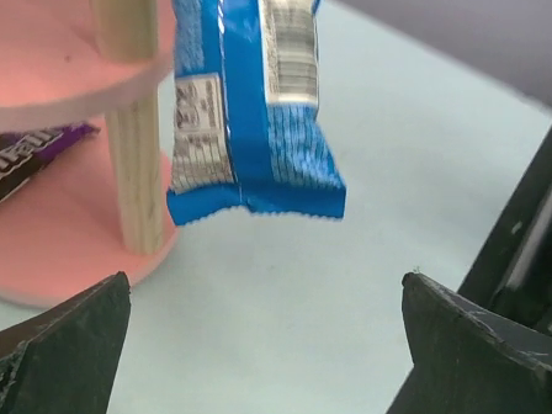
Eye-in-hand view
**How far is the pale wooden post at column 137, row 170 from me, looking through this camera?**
I'd estimate 29.2 centimeters.

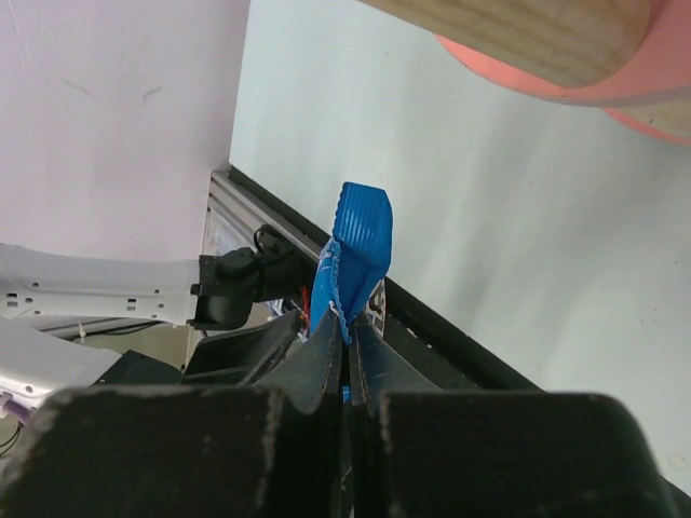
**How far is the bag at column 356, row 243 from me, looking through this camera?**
I'd estimate 14.4 centimeters.

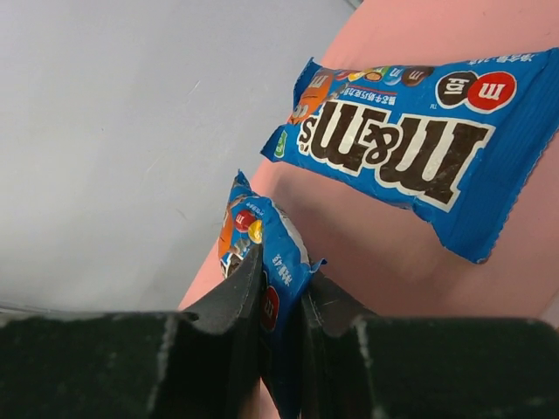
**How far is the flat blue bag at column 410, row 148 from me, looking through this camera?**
I'd estimate 11.4 centimeters.

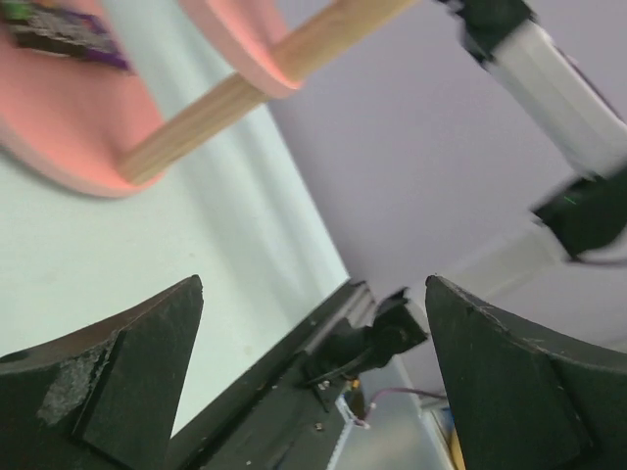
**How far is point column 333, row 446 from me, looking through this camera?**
I'd estimate 47.1 centimeters.

